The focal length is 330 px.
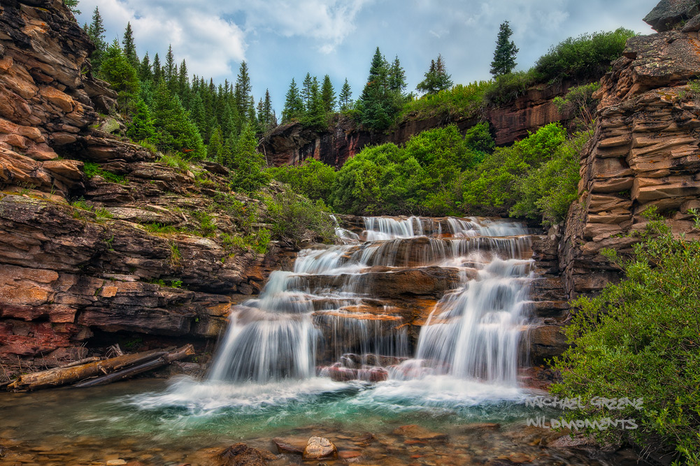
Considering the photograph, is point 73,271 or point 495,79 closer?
point 73,271

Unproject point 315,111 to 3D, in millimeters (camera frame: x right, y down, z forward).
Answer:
(-5419, -18860, 51562)

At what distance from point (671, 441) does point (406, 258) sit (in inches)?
520

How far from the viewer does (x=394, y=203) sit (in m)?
31.5

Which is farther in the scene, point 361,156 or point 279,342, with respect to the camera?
point 361,156

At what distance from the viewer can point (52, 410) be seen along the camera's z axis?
25.1 feet

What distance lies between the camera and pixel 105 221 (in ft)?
38.0

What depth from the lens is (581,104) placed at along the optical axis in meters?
24.4

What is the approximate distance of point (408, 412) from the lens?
7.95 meters

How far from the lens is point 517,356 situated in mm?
9977

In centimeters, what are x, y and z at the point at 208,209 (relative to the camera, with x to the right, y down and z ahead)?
(-706, -118, 1655)

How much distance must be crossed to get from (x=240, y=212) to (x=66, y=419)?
12488mm

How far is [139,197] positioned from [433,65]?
2114 inches

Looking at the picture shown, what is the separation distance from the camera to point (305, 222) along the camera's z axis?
2200cm

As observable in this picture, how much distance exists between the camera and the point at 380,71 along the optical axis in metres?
49.2

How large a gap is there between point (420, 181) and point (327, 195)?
10915 millimetres

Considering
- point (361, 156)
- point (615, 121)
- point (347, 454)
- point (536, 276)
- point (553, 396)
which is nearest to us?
point (347, 454)

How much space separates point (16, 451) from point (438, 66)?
61.3m

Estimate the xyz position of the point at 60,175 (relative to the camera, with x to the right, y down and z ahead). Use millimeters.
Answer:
(-10858, -2177, 12477)

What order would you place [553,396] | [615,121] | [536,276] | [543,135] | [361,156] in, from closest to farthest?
[553,396] < [615,121] < [536,276] < [543,135] < [361,156]

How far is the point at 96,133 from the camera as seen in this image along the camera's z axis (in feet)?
48.9

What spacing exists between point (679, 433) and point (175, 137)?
112 feet

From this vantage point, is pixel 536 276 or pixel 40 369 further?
pixel 536 276
